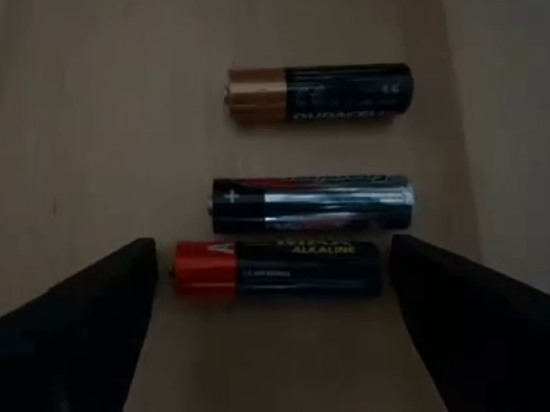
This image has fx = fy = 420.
To be placed on the red-ended battery at (276,267), does the silver-and-red battery at (313,204) have to go down or up in the frame?
down
Tell me: which way should the gripper move sideways to avoid the copper-topped battery at (319,94), left or right?
left
Relative to the photo, should the copper-topped battery at (319,94) be pushed down or up so it arrives at the red-ended battery at (276,267)?
down
